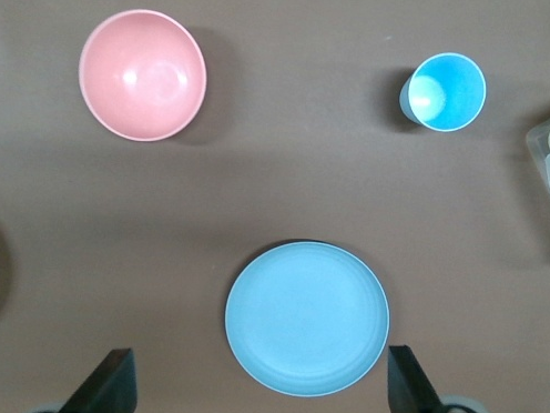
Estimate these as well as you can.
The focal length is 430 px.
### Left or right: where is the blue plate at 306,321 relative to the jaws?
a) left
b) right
b

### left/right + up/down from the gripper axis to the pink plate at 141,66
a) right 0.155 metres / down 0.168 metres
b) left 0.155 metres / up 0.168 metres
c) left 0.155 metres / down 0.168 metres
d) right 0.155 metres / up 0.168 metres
b

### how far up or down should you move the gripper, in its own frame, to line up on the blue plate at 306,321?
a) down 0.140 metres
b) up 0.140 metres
a

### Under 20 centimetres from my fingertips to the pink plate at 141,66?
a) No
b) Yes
a

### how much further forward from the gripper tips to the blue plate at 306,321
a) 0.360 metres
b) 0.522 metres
a

